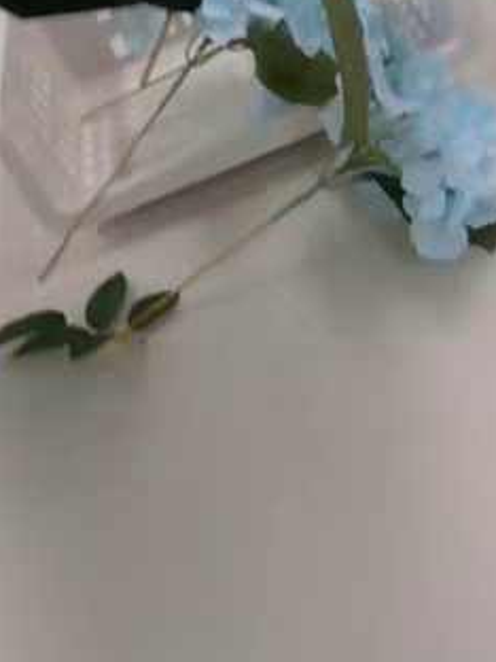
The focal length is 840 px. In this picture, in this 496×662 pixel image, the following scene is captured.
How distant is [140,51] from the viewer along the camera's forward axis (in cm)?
83.3

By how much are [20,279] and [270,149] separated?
231 mm

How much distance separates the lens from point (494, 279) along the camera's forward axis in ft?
1.654

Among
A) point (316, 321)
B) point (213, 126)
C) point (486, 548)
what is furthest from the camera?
point (213, 126)

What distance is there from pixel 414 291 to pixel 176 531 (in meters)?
0.205

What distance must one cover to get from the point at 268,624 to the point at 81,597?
11.5 centimetres

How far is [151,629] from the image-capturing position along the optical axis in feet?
1.417

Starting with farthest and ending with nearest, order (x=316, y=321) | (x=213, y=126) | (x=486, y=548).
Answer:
1. (x=213, y=126)
2. (x=316, y=321)
3. (x=486, y=548)

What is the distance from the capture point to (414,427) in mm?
456

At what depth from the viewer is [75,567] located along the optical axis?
1.558 feet

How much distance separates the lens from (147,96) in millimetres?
783

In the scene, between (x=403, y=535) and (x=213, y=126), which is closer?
(x=403, y=535)

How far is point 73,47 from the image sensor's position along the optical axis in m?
0.821

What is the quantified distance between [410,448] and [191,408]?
5.65 inches

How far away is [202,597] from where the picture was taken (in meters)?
0.434

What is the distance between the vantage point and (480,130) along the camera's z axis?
45.8cm

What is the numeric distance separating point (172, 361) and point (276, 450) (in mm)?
113

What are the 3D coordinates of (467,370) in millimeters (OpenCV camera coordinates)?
(122, 22, 468)

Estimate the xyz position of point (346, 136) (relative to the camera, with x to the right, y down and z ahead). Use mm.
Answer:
(59, -116, 503)

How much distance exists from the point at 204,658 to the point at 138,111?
1.703 feet

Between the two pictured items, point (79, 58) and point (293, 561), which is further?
point (79, 58)

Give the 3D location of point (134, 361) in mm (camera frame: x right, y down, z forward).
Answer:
(-78, 21, 569)

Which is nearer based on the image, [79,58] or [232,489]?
[232,489]
